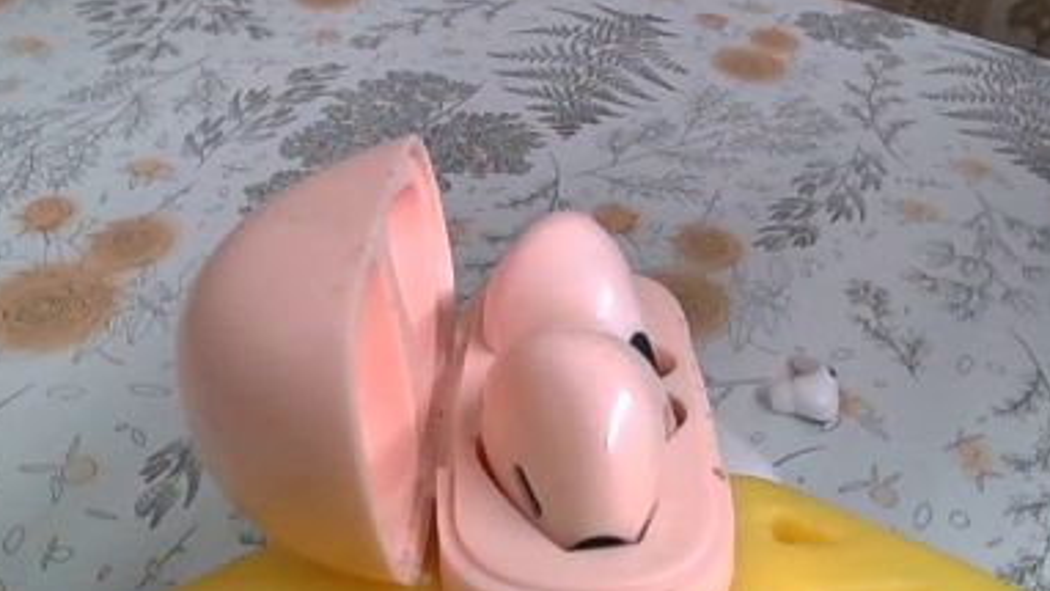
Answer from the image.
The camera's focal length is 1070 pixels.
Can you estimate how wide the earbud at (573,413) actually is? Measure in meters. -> around 0.013m
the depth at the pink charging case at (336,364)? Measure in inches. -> around 2.5in
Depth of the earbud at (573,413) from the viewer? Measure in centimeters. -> around 6.9cm
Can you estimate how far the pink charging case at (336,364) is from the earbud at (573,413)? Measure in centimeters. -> around 1.6cm
